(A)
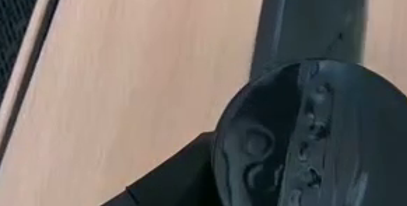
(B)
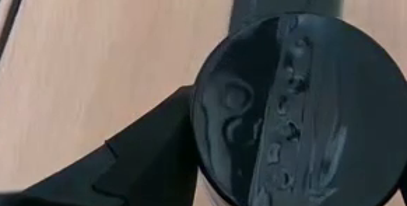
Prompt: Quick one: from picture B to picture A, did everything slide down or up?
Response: down

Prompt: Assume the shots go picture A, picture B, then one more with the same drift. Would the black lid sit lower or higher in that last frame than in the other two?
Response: higher

